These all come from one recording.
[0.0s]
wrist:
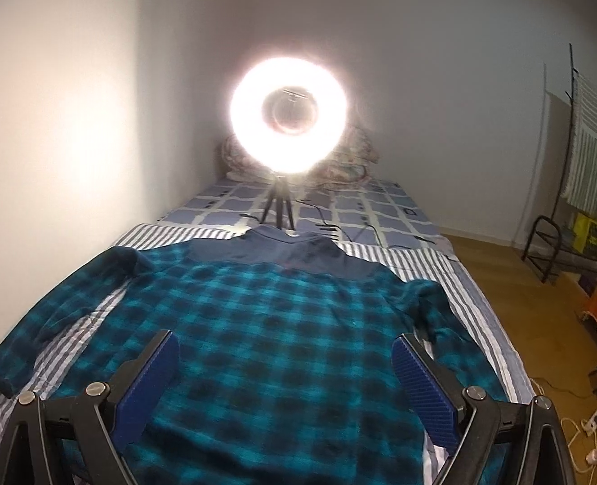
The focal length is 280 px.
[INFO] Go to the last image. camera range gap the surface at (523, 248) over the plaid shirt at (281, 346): 1580 mm
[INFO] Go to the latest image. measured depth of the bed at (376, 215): 1101 mm
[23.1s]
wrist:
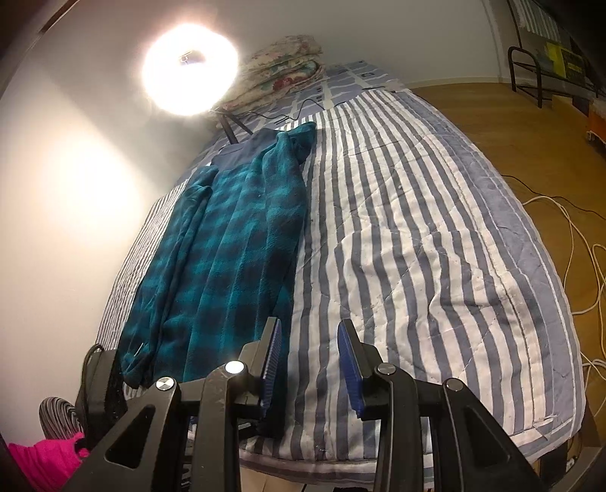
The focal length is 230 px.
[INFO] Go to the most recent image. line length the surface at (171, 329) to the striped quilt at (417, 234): 374 mm
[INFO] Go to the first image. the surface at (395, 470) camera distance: 230 mm
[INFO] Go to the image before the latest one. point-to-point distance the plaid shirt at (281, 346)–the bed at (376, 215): 808 mm
